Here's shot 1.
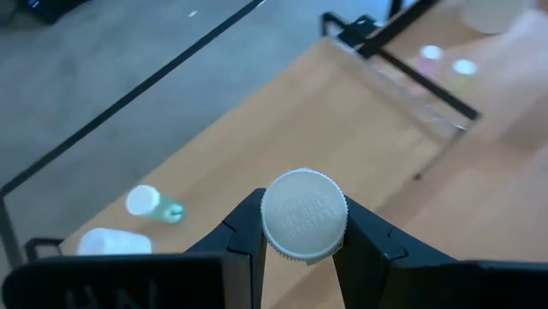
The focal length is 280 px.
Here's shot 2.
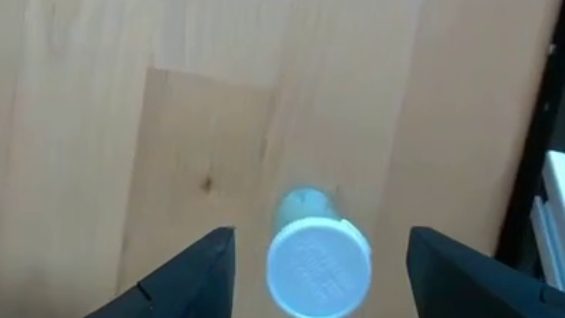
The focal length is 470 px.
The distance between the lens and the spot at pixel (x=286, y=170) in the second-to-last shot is 29.4 cm.
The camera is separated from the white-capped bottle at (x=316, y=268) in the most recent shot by 12.1 cm.
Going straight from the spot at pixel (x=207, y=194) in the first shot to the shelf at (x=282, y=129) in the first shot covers 11.0 cm.
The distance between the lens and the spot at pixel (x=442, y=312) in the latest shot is 8.5 cm.
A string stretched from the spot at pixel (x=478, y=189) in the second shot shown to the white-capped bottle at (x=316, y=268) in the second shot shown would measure 9.3 cm.
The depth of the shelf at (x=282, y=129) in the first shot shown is 31.4 cm.
